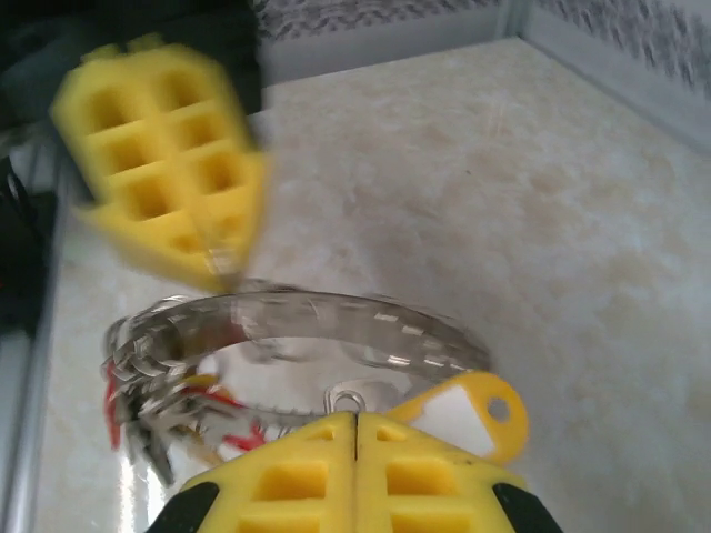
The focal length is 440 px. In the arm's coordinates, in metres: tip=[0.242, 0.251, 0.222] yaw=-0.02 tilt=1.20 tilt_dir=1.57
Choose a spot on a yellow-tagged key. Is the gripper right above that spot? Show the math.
Yellow-tagged key: at (473, 411)
Where the gripper would land: below the image
Offset right in the image ≈ 0.025 m
Offset up in the image ≈ 0.005 m
Image right, in the arm's axes = (cos(yaw), sin(yaw)) = (cos(-0.02), sin(-0.02)) = (1.000, -0.020)
Image up, in the arm's axes = (-sin(yaw), cos(yaw)) = (0.020, 1.000)
Move = offset right · image right + offset up · image up = 0.025 · (1.000, -0.020) + 0.005 · (0.020, 1.000) = (0.025, 0.005) m
New position = tip + move = (0.242, 0.251) + (0.025, 0.005) = (0.267, 0.256) m
Length of the move = √(0.025² + 0.005²) = 0.025 m
Lined up (within 0.02 m)? 0.025 ≥ 0.02, so no
